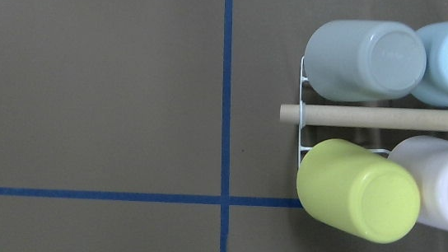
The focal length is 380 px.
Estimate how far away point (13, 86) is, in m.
0.495
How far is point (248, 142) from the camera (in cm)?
44.1
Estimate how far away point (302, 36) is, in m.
0.445
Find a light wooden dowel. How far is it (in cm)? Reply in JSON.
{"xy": [317, 115], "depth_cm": 26.3}
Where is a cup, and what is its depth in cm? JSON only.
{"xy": [354, 189], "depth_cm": 26.5}
